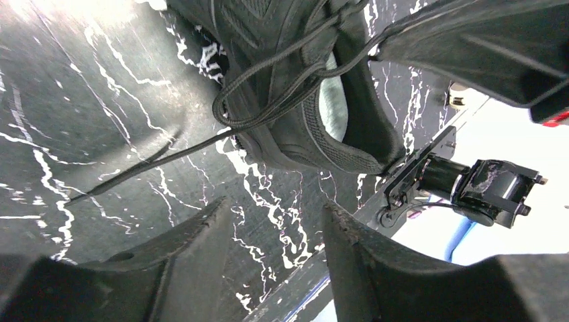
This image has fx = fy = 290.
Prompt: For alignment with the thin black shoelace at pixel (x=315, y=73), what lateral step should the arm take, in millimeters?
Response: From here, 22 mm right.

Prompt: distance from camera to the thin black shoelace at pixel (x=315, y=73), in millimeters?
Response: 157 mm.

Prompt: Along the line the hand is pointing, how far ahead of the fingertips does the shoe at pixel (x=255, y=27) lie, in millimeters?
Response: 63 mm more.

Prompt: The gripper needs to line up with the shoe at pixel (x=255, y=27); what side-to-side move does that take, in millimeters?
Response: 9 mm left.

